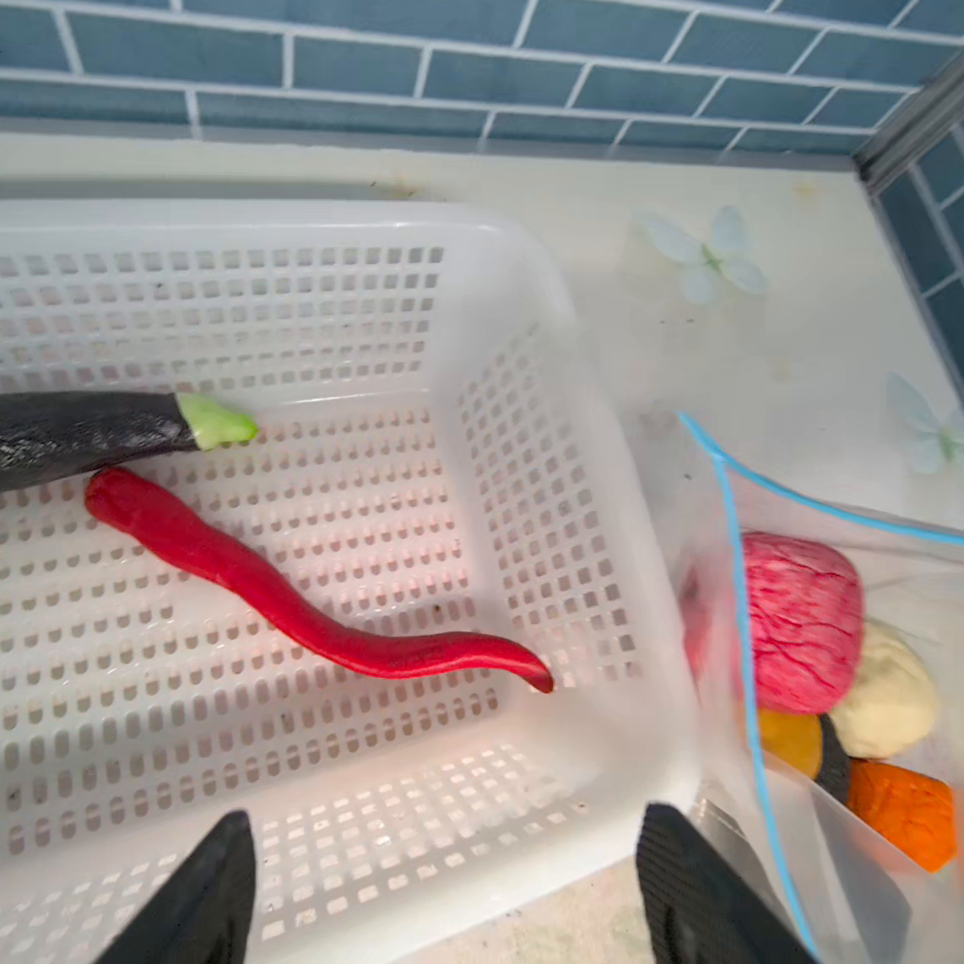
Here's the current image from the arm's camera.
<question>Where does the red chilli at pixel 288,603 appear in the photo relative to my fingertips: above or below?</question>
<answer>above</answer>
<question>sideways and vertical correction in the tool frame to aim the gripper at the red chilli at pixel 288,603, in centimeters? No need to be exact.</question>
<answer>8 cm to the left, 8 cm down</answer>
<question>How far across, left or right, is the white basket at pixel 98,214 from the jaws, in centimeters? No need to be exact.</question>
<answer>13 cm to the left</answer>
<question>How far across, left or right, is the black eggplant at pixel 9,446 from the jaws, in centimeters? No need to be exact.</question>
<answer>19 cm to the left</answer>
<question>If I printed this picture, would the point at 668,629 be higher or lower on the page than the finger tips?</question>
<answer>higher</answer>
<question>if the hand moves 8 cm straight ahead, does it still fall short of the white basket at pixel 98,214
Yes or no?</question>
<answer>yes</answer>
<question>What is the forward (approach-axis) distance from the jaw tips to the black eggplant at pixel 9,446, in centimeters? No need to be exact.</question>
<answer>~18 cm</answer>
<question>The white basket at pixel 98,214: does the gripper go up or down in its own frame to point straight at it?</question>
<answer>up</answer>
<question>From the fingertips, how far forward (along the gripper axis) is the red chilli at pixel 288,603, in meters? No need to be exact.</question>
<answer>~0.17 m</answer>
